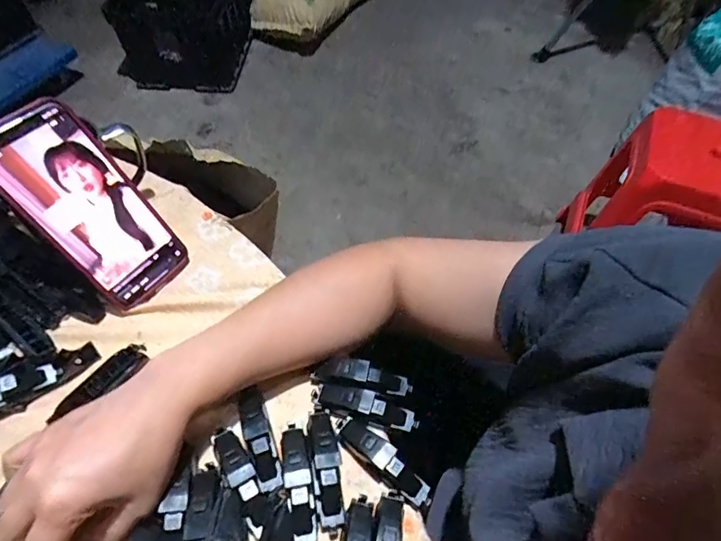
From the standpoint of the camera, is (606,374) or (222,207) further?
(222,207)

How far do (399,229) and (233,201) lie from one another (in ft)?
2.319

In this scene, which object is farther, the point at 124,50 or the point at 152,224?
the point at 124,50

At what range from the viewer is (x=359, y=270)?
1.193ft

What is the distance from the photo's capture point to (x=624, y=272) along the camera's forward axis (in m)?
0.238

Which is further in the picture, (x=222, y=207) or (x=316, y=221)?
(x=316, y=221)

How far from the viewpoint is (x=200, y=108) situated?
1.460 meters

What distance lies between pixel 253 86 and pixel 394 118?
46.9cm

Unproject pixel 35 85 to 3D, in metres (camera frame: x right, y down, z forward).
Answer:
(-1.020, -0.582, 1.394)

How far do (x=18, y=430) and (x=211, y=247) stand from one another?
0.655 feet

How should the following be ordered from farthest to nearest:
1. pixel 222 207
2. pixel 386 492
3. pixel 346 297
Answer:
1. pixel 222 207
2. pixel 346 297
3. pixel 386 492

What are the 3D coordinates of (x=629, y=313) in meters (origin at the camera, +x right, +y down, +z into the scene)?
(0.142, 0.023, 0.234)

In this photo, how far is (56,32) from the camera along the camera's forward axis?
1.355m

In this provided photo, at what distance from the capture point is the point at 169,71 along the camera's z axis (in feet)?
4.649

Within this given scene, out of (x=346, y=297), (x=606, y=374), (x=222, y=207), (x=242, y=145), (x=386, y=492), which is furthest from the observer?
(x=242, y=145)

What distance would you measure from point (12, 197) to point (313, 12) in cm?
118.8

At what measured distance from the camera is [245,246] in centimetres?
42.3

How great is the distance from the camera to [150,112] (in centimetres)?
147.3

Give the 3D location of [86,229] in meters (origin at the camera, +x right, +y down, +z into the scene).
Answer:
(-0.214, -0.032, 0.348)

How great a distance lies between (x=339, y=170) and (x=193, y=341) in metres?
1.039

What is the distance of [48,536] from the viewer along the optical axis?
0.242m

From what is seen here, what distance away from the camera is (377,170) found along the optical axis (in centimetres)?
135.7

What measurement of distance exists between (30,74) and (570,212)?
178.7 centimetres
